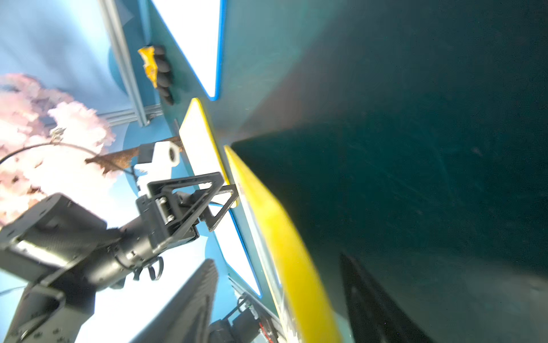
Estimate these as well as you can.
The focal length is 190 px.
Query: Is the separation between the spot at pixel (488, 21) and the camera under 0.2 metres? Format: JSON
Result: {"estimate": true}
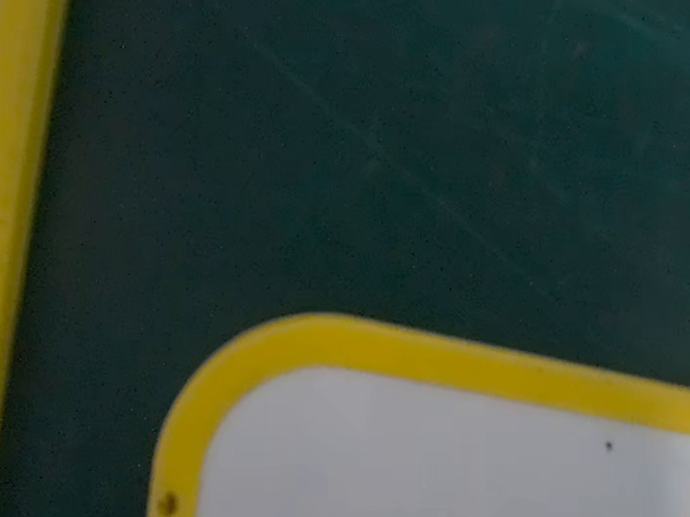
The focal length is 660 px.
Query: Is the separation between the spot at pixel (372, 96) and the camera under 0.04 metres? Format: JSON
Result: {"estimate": false}
